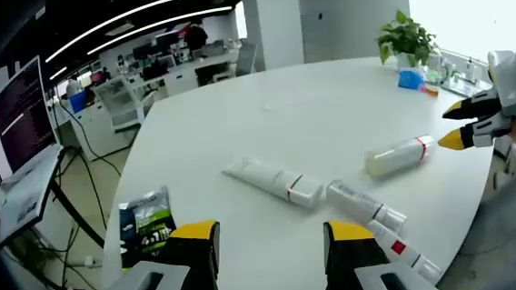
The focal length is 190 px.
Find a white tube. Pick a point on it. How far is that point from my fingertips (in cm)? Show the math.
Where the fingertips would meet: pixel (270, 211), depth ~ 12.4 cm
White tube: pixel (298, 188), depth ~ 25.8 cm
Ahead = object depth - fingertip depth = 25.8 - 12.4 = 13.4 cm
Right of the fingertips ~ 3.6 cm
Down from the fingertips ~ 2.1 cm
Total distance = sqrt(ahead**2 + right**2 + down**2) = sqrt(13.4**2 + 3.6**2 + 2.1**2) = 14.0 cm
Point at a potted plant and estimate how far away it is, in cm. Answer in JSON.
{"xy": [404, 40], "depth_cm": 77.1}
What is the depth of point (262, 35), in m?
2.615
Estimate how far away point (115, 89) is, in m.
1.297
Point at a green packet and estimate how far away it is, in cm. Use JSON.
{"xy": [146, 222], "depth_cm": 24.5}
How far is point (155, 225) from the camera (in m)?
0.241
